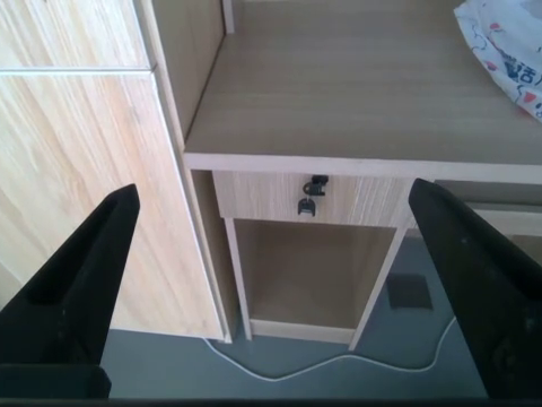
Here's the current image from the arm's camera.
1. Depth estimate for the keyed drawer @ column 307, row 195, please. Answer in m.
0.487 m
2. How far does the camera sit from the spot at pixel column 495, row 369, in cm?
9.2 cm
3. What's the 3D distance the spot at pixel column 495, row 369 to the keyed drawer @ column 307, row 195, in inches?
15.7 in
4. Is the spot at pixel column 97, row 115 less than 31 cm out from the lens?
no
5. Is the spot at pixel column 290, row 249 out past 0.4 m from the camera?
yes
